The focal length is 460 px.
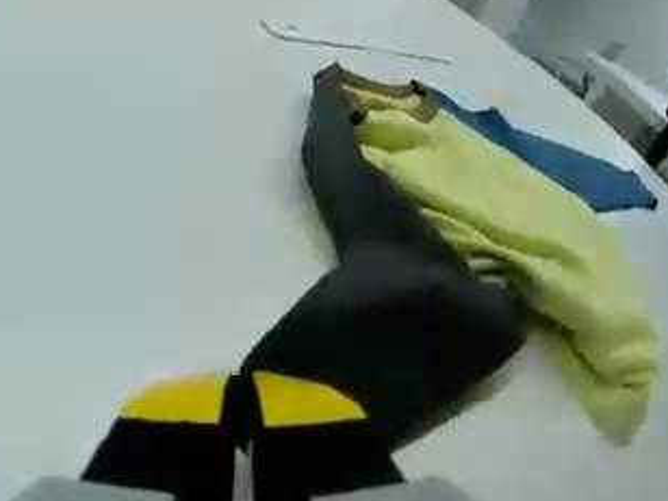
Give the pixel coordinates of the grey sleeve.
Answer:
(389, 324)

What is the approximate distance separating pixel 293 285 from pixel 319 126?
0.119m

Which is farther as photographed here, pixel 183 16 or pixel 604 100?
pixel 604 100

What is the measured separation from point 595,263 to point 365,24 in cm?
45.9

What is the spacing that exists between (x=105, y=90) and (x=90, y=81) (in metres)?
0.016

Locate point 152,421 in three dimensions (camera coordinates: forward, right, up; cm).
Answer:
(8.7, -3.6, -3.8)

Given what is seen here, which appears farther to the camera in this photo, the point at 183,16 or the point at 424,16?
the point at 424,16

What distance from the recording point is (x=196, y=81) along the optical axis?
0.326 meters

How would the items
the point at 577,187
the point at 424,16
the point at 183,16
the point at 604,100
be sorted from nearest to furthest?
1. the point at 183,16
2. the point at 577,187
3. the point at 424,16
4. the point at 604,100

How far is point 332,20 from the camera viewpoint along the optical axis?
22.03 inches

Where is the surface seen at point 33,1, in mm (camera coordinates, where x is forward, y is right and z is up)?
(329, -290, 244)

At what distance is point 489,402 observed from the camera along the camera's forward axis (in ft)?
0.739

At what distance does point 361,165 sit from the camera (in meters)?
0.264

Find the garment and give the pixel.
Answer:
(456,261)

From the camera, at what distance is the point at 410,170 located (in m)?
0.321

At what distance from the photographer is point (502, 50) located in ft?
2.806

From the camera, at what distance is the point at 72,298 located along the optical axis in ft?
0.562

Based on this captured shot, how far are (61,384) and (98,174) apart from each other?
0.125 meters

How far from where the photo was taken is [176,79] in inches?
12.51
